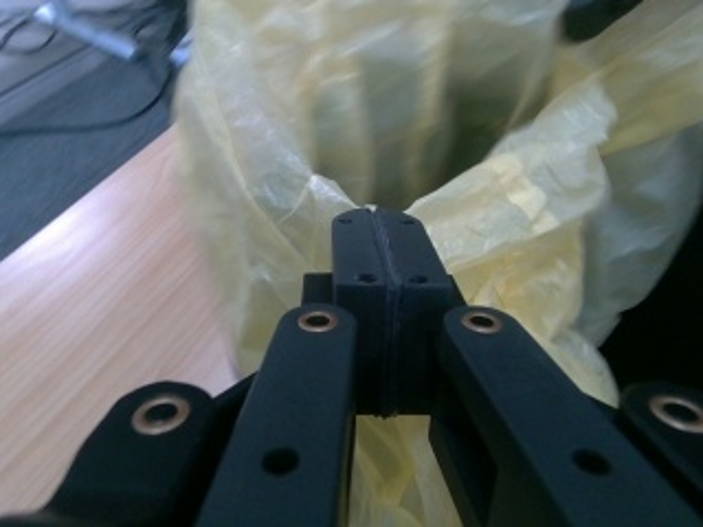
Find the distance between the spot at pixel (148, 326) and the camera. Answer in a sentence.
Measured from the camera, the spot at pixel (148, 326) is 430 mm away.
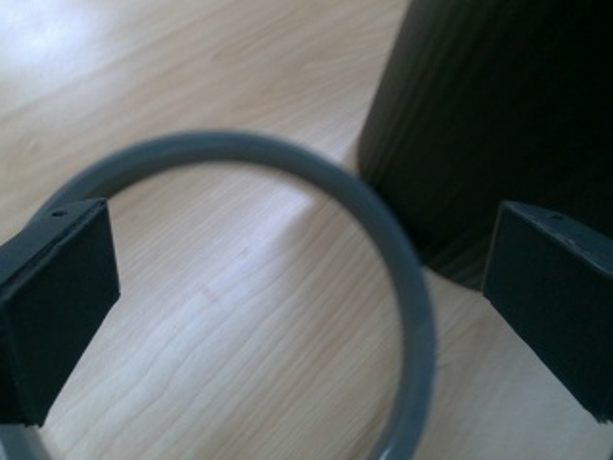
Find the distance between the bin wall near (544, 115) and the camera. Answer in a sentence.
Measured from the camera, the bin wall near (544, 115) is 168 mm away.
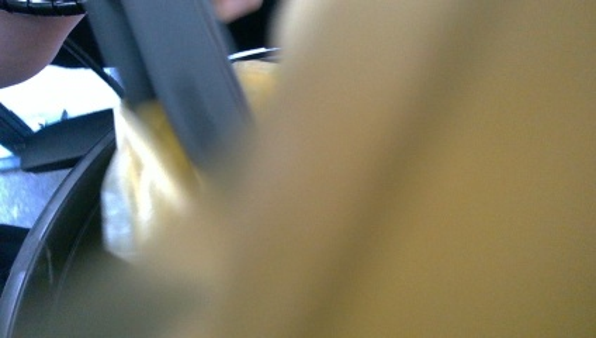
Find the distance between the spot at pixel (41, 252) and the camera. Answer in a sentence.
Measured from the camera, the spot at pixel (41, 252) is 118 mm away.
